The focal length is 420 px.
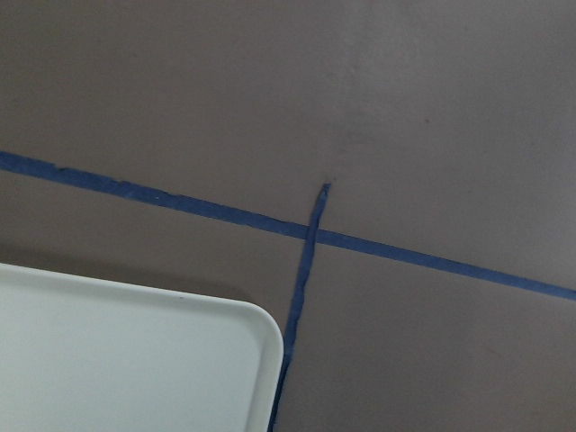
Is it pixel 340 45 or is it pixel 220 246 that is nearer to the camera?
pixel 220 246

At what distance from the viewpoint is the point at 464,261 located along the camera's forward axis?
1.149 ft

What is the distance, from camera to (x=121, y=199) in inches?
9.89

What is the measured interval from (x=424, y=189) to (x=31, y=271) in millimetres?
276

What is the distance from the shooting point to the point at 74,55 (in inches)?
9.53

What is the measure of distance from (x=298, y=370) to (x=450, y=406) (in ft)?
0.473

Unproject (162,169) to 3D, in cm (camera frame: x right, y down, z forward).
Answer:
(-7.8, -3.0, 26.0)

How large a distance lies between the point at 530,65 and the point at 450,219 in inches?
6.70

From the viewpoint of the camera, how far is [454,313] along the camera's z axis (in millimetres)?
346

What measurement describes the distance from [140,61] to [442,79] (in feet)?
0.768

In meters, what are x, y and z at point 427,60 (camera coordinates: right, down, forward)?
(0.112, -0.127, 0.337)

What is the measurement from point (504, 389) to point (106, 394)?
0.323 meters

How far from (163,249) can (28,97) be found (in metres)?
0.114

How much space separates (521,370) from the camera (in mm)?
374

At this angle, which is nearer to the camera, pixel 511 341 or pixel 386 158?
pixel 386 158

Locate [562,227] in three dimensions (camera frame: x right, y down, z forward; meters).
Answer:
(0.260, 0.008, 0.396)

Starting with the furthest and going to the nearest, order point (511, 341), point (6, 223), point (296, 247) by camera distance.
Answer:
point (511, 341) → point (296, 247) → point (6, 223)

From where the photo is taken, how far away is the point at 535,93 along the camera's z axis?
38.3cm

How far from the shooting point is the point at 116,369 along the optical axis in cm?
24.7

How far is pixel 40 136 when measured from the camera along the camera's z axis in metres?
0.236

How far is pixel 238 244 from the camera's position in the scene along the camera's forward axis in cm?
27.8

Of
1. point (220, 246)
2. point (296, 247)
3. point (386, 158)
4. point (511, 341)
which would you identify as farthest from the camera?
point (511, 341)
